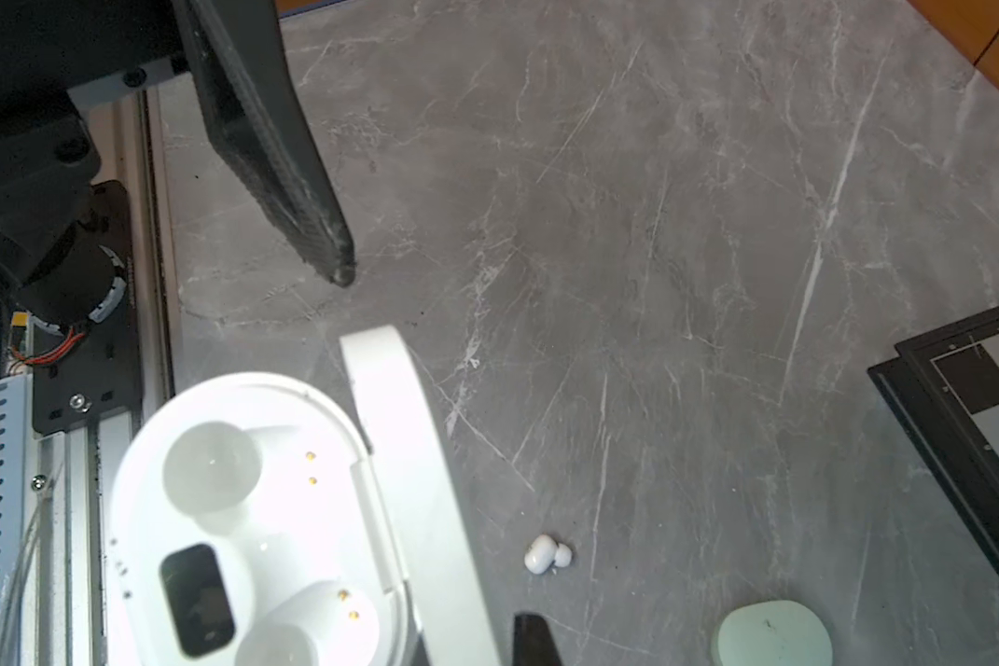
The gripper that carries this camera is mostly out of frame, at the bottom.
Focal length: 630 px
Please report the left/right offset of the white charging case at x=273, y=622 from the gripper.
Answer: 0.032 meters to the left
